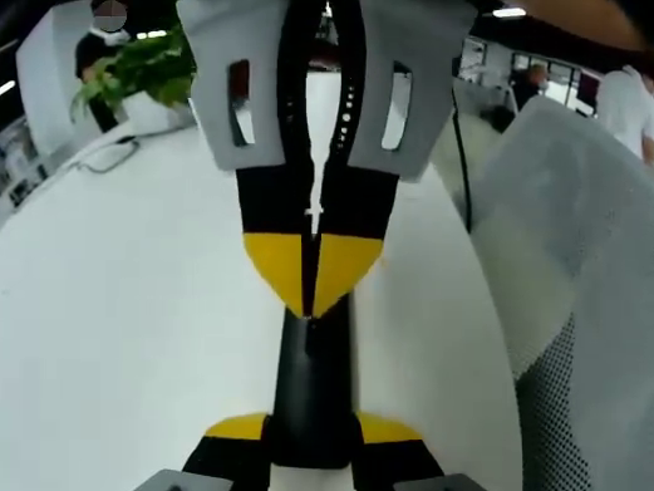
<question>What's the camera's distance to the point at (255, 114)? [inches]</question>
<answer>2.7</answer>
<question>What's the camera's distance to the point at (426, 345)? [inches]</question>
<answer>5.6</answer>
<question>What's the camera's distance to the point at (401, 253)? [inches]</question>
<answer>7.9</answer>
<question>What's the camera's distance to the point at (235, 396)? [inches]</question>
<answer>4.7</answer>
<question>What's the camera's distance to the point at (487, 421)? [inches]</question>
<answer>4.1</answer>
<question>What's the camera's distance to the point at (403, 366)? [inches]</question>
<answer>5.3</answer>
